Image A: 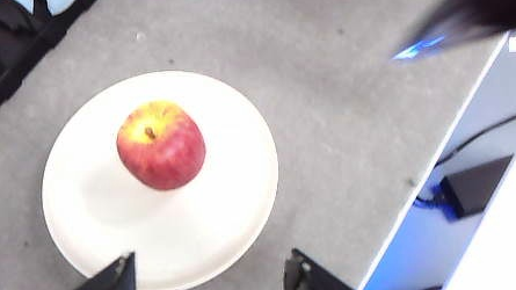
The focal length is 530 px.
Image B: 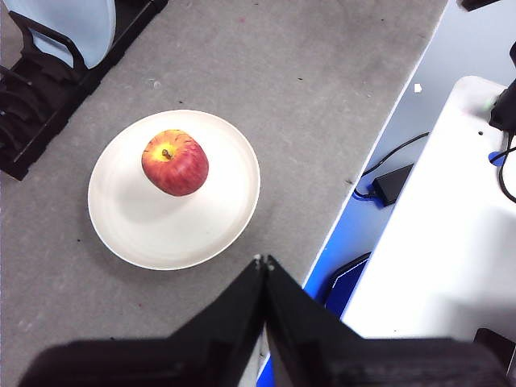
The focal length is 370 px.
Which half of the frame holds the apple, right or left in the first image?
left
